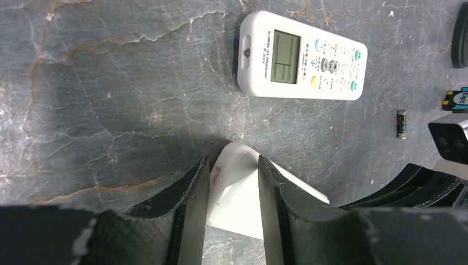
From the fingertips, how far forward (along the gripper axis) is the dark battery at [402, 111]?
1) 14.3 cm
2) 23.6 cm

1

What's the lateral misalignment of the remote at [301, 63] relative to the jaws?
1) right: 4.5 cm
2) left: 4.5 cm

1

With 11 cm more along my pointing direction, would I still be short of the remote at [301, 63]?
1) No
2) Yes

1

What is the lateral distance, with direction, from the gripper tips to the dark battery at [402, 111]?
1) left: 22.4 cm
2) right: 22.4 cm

2

